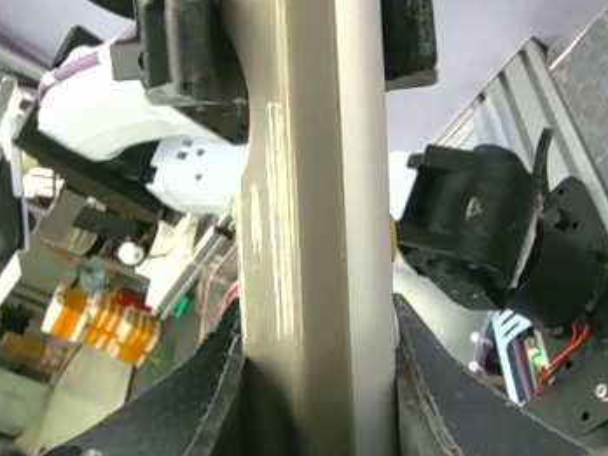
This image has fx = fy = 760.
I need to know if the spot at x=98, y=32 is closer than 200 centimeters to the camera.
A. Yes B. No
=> A. Yes
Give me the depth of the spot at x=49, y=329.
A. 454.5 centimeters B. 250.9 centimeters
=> A. 454.5 centimeters
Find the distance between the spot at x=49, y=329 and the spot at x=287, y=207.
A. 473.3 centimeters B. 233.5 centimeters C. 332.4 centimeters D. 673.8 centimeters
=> A. 473.3 centimeters
